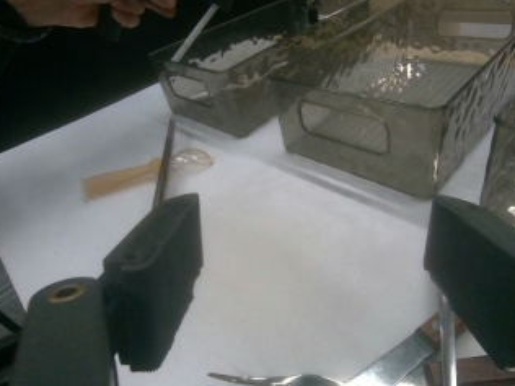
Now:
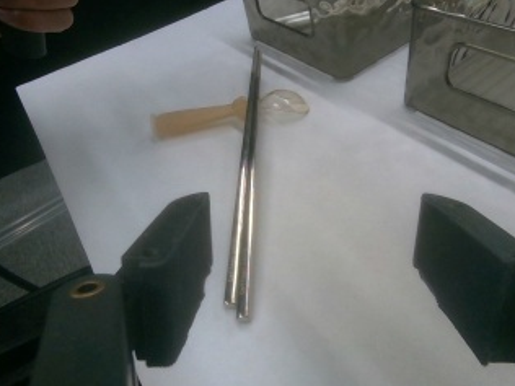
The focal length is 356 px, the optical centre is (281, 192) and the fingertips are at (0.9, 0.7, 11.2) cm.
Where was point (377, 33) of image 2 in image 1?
[262, 100]
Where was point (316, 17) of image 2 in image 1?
[212, 92]
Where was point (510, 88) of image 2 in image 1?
[341, 128]
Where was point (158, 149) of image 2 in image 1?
[88, 206]
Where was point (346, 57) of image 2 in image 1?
[240, 120]
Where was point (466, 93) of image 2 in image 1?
[318, 135]
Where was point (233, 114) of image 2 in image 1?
[151, 171]
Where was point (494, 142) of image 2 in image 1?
[345, 168]
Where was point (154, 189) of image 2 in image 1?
[84, 240]
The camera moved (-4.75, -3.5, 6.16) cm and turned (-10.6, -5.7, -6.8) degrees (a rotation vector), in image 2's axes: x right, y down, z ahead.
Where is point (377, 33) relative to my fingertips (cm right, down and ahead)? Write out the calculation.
In image 1: (262, 100)
Lens distortion: small
Without the rotation = (262, 100) rotated by (10.6, 5.7, 6.8) degrees = (313, 26)
Disparity in x = 313 − 377 = -64 px
Pixels from centre = 313 − 281 = 32 px
Depth = (focal length × move right − pixels from centre × move ahead) ÷ disparity = (356 × (-4.75) − 32 × 6.16) ÷ (-64) = (-1691 − 197.12) ÷ (-64) = -1888.12 ÷ (-64) = 29.5 cm
Right of the camera = (x − centre x) × depth ÷ focal length = (377 − 281) × 29.5 ÷ 356 = 8.0 cm
Down from the camera = (y − centre y) × depth ÷ focal length = (33 − 192) × 29.5 ÷ 356 = -13.2 cm
From the fingertips = (right, down, depth) − fingertips = (8.0, -13.2, 29.5) − (0.9, 0.7, 11.2) = (7.1, -13.9, 18.3) cm
Between the fingers? no
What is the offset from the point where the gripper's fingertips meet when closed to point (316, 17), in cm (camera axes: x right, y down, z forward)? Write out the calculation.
In image 1: (212, 92)
Lens distortion: small
Without the rotation = (212, 92) rotated by (10.6, 5.7, 6.8) degrees = (261, 12)
Disparity in x = 261 − 316 = -55 px
Pixels from centre = 261 − 281 = -20 px
Depth = (focal length × move right − pixels from centre × move ahead) ÷ disparity = (356 × (-4.75) − (-20) × 6.16) ÷ (-55) = (-1691 − (-123.2)) ÷ (-55) = -1567.8 ÷ (-55) = 28.5 cm
Right of the camera ≈ 2.9 cm
Down from the camera ≈ -14.2 cm
From the fingertips = (right, down, depth) − fingertips = (2.9, -14.2, 28.5) − (0.9, 0.7, 11.2) = (2.0, -14.9, 17.3) cm
Between the fingers? no
